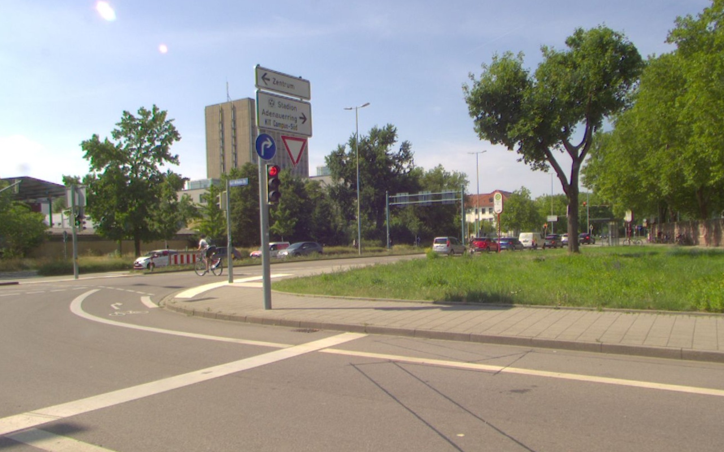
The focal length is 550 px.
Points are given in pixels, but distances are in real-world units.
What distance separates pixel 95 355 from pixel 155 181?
169ft

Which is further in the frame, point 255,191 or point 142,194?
point 255,191

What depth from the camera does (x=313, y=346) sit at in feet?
28.4

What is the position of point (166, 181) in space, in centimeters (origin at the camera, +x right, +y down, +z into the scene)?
(-1890, -409, 5397)

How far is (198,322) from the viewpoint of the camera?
11.5 metres

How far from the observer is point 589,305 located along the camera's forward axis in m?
10.8

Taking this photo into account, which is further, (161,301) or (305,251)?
(305,251)

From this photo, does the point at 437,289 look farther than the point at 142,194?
No

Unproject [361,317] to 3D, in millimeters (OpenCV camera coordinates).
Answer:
(-8, 1746, 10905)

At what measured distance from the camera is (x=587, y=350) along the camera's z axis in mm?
7919

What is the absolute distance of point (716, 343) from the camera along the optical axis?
7639 mm

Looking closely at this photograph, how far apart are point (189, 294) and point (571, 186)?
18830mm

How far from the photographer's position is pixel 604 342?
7944 mm

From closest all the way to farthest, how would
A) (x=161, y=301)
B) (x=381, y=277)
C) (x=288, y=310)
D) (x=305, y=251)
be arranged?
(x=288, y=310)
(x=161, y=301)
(x=381, y=277)
(x=305, y=251)

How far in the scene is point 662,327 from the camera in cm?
890

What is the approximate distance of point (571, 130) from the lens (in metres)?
26.5

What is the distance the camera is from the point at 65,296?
54.6ft

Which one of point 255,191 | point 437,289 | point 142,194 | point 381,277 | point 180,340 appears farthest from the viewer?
point 255,191

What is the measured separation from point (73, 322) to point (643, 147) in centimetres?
4607

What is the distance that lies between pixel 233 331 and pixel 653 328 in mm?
7291

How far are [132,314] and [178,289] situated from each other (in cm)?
516

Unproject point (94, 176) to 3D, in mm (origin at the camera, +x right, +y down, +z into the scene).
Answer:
(-25348, -4473, 52924)

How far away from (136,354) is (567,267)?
12576 mm
